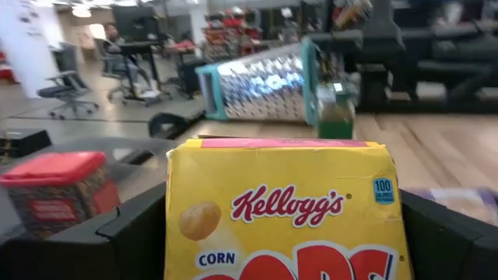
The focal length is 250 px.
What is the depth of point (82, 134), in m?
2.937
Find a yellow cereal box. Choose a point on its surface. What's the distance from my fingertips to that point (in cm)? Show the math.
Where the fingertips would meet: pixel (274, 186), depth ≈ 11.0 cm
Yellow cereal box: pixel (284, 204), depth ≈ 7.2 cm
Ahead = object depth - fingertip depth = 7.2 - 11.0 = -3.8 cm
Right of the fingertips ≈ -0.1 cm
Down from the fingertips ≈ -0.1 cm
Distance = √(ahead² + right² + down²) = √((-3.8)² + (-0.1)² + (-0.1)²) = 3.8 cm
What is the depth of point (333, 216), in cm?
7.1
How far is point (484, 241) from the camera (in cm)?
5.7
